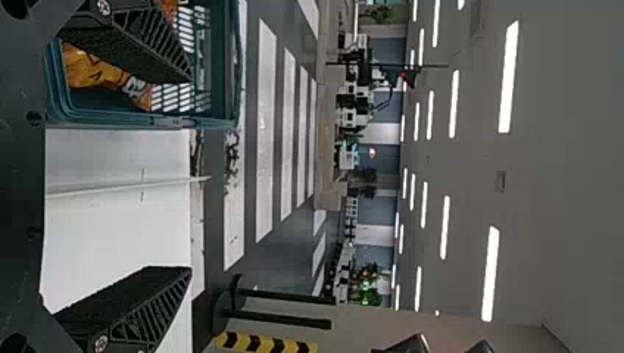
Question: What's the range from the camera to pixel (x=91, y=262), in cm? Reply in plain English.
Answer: Pixel (x=91, y=262) has a depth from the camera of 42.3 centimeters.

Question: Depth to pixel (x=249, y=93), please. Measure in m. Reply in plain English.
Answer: The camera sees pixel (x=249, y=93) at a depth of 2.945 meters.

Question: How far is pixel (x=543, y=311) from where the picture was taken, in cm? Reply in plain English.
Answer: From the lens, pixel (x=543, y=311) is about 278.7 centimeters away.

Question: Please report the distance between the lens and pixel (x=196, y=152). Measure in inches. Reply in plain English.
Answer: The distance from the camera to pixel (x=196, y=152) is 82.0 inches.

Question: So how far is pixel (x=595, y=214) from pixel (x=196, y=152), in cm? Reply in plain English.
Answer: The straight-line distance between pixel (x=595, y=214) and pixel (x=196, y=152) is 279.2 centimeters.

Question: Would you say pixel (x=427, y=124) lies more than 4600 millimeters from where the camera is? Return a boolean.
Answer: true

